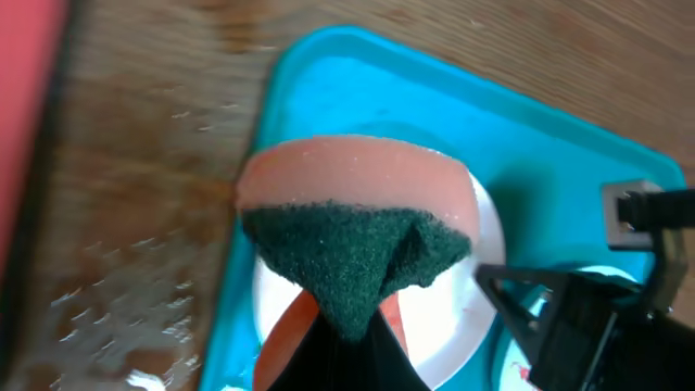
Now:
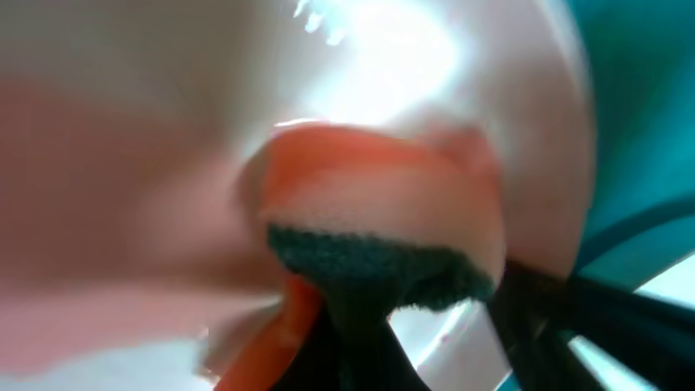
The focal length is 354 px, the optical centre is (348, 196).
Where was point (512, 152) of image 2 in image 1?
[501, 228]
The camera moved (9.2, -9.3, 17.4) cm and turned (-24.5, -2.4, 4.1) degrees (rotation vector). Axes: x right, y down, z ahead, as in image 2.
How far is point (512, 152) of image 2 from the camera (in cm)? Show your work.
Same point in image 1: (501, 228)
Lens distortion: small
Corrected for the turn = (501, 228) rotated by (24.5, 2.4, -4.1) degrees = (526, 58)
Disparity in y = 58 - 152 = -94 px
Pixels from centre = 58 - 196 = -138 px
Depth = (focal length * move down - pixels from centre * move ahead) / disparity = (354 * (-9.3) - (-138) * 17.4) / (-94) = (-3292.2 - (-2401.2)) / (-94) = -891 / (-94) = 9.5 cm
